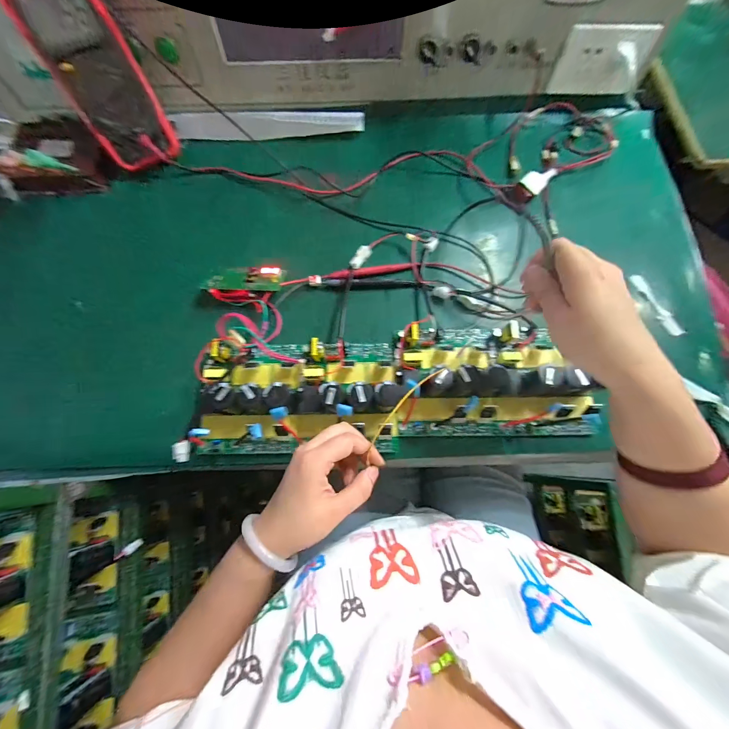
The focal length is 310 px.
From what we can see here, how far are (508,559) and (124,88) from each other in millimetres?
712

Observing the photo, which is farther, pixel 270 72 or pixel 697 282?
pixel 270 72

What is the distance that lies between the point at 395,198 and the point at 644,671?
550 mm

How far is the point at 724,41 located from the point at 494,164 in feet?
1.928

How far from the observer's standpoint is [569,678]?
0.604 feet

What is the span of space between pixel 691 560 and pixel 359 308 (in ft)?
1.318

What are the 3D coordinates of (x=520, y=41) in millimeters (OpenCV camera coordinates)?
(215, -445, 434)

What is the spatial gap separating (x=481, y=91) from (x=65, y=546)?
0.793 m

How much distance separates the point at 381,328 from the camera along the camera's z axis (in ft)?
1.396

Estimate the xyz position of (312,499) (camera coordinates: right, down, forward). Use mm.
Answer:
(-46, 118, 276)

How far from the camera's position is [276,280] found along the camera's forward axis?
42.4 cm

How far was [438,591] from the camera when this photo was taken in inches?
9.70

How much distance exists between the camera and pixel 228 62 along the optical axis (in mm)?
448

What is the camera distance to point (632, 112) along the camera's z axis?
1.635 feet

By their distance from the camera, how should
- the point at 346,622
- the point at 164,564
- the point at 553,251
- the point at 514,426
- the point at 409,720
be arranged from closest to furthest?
the point at 409,720 → the point at 346,622 → the point at 553,251 → the point at 514,426 → the point at 164,564

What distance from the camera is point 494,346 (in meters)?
0.402

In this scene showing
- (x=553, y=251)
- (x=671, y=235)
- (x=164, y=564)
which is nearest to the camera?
(x=553, y=251)

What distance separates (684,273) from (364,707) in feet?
1.948

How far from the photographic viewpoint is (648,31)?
39.6 cm

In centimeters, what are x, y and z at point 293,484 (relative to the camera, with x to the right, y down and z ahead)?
(-6.2, 10.5, 27.5)

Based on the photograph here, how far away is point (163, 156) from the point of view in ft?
1.533

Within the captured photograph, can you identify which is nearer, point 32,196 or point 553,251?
point 553,251

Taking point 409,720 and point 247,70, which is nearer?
point 409,720
